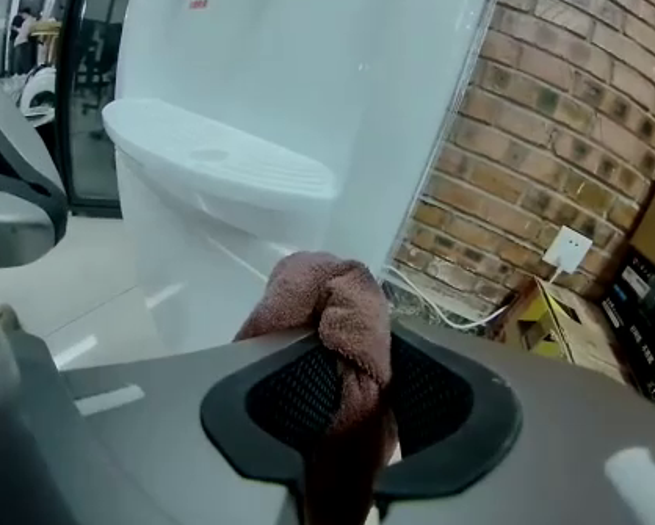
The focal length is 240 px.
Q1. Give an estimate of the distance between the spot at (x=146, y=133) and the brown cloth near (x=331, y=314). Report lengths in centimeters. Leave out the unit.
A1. 13.7

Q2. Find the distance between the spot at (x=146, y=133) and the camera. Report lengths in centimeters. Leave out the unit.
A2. 10.6

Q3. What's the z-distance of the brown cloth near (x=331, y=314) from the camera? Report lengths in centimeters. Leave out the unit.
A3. 7.8

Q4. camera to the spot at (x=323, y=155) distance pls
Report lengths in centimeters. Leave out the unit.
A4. 11.2

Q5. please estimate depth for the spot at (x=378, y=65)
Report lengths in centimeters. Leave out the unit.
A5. 7.6

